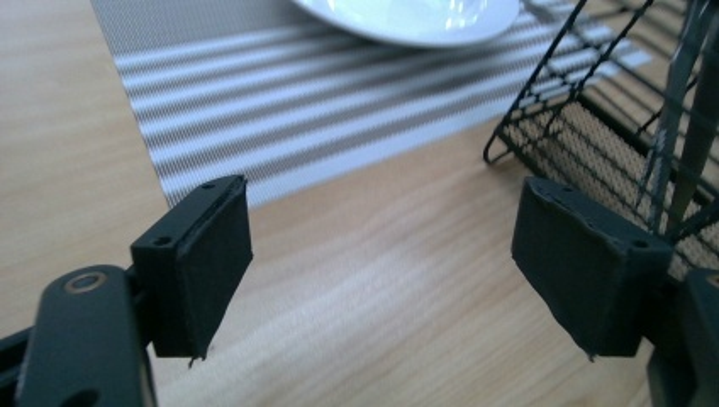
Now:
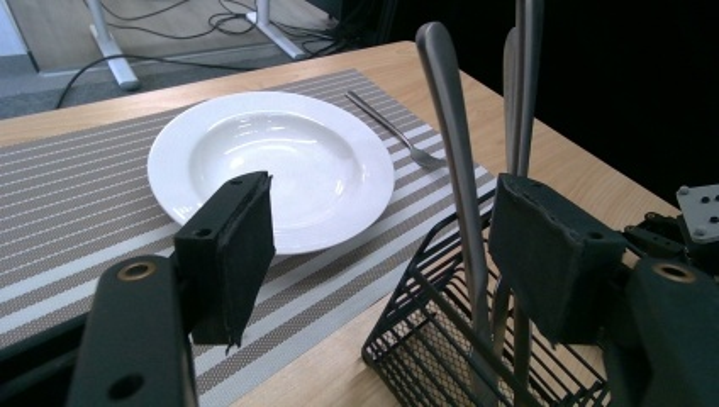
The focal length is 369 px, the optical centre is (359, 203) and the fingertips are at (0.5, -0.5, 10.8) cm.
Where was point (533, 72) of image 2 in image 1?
out of view
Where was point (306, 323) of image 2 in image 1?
[419, 122]
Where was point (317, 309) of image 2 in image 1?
[428, 114]
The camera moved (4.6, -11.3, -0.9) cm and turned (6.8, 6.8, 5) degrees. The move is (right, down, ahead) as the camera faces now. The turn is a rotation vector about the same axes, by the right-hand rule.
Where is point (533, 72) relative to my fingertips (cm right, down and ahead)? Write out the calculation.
Match in image 1: out of view, so can't triangulate
Estimated depth ≈ 14.9 cm
Right of the camera = (x - centre x) * depth / focal length = (533 - 359) * 14.9 / 369 = 7.0 cm
Down from the camera = (y - centre y) * depth / focal length = (72 - 203) * 14.9 / 369 = -5.3 cm
From the fingertips = (right, down, depth) - fingertips = (7.0, -5.3, 14.9) - (0.5, -0.5, 10.8) = (6.5, -4.8, 4.1) cm
Between the fingers? no
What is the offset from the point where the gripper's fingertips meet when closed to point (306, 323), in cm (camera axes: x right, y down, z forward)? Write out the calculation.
Match in image 1: (419, 122)
Lens distortion: small
Corrected for the turn = (419, 122) rotated by (-6.8, -6.8, -5) degrees = (369, 165)
Disparity in y = 165 - 323 = -158 px
Pixels from centre = 165 - 203 = -38 px
Depth = (focal length * move down - pixels from centre * move ahead) / disparity = (369 * (-11.3) - (-38) * (-0.9)) / (-158) = (-4169.7 - 34.2) / (-158) = -4203.9 / (-158) = 26.6 cm
Right of the camera = (x - centre x) * depth / focal length = (306 - 359) * 26.6 / 369 = -3.8 cm
Down from the camera = (y - centre y) * depth / focal length = (323 - 203) * 26.6 / 369 = 8.7 cm
From the fingertips = (right, down, depth) - fingertips = (-3.8, 8.7, 26.6) - (0.5, -0.5, 10.8) = (-4.3, 9.2, 15.8) cm
Between the fingers? no
